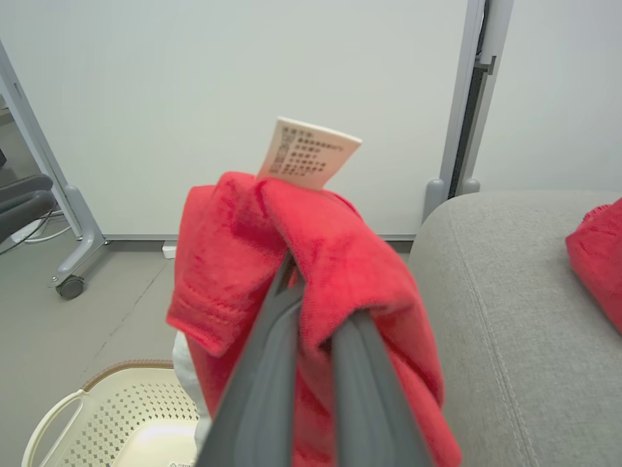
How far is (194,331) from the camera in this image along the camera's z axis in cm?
9.5

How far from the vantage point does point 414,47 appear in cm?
57.7

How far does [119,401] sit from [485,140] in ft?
2.753

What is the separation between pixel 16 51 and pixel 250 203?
0.911 meters

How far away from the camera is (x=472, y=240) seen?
0.376 metres

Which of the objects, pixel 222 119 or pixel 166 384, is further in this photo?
pixel 222 119

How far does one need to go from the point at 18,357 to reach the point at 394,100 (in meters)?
0.987

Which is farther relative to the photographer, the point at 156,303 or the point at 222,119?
the point at 156,303

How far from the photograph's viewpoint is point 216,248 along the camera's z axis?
0.092 m

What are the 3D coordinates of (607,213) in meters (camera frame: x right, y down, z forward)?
(0.252, -0.017, 0.255)

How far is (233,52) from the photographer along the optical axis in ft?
2.012

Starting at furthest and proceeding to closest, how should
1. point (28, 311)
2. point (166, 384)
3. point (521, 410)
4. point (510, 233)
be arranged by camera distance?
1. point (28, 311)
2. point (166, 384)
3. point (510, 233)
4. point (521, 410)

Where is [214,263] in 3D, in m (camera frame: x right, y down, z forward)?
(-0.028, 0.009, 0.092)

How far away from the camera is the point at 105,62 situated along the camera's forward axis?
2.113 ft

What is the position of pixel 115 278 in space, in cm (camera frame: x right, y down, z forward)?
(-54.4, 12.5, 87.5)

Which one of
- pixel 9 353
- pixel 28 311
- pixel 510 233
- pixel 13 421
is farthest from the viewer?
pixel 28 311

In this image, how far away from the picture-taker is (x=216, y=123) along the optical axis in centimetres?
70.1

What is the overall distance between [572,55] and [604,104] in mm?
130

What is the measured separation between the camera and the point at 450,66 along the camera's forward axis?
23.24 inches

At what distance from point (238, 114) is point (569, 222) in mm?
617

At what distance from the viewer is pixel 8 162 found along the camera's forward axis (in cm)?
169.4

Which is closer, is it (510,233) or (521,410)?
(521,410)

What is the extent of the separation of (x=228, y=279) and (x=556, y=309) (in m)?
0.301
